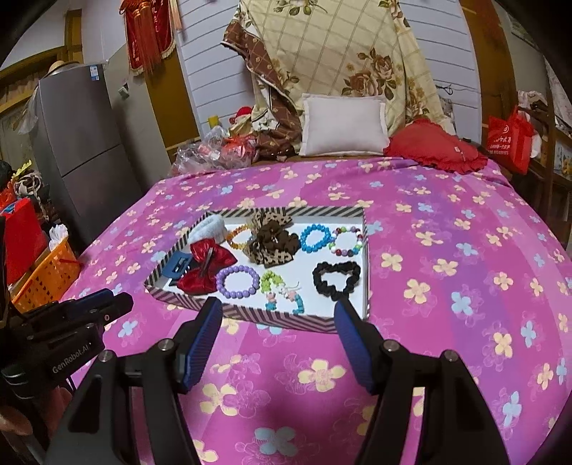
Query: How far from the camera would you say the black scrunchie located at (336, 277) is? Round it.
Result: around 29 centimeters
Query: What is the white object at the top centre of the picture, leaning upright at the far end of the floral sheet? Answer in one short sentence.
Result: It is a white pillow or cushion.
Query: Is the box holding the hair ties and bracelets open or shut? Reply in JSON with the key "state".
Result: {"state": "open"}
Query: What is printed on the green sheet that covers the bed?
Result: The sheet is purple-pink, with flowers on it.
